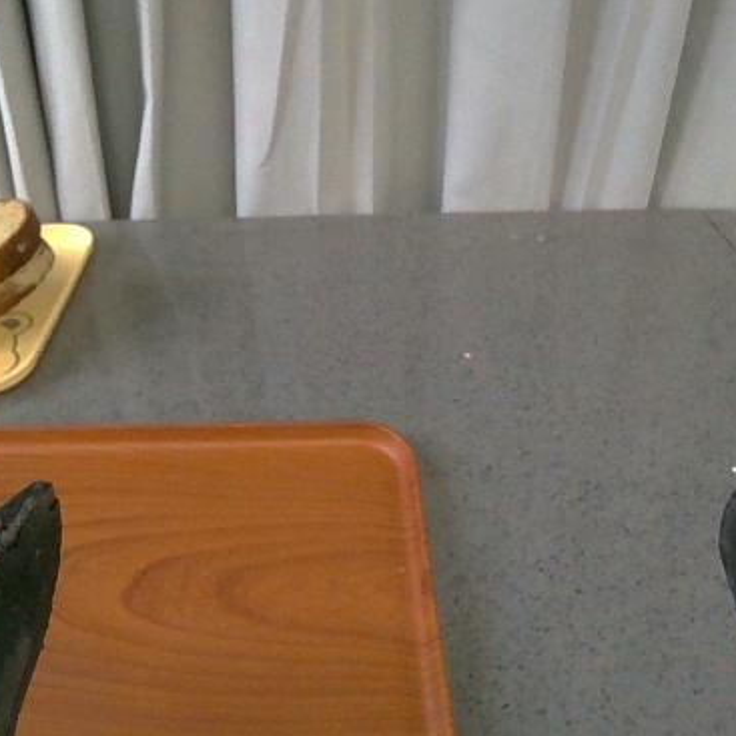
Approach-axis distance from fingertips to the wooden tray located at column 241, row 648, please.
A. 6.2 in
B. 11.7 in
A.
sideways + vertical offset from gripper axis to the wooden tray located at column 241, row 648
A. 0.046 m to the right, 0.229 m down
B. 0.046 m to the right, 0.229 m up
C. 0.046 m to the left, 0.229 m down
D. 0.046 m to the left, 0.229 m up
C.
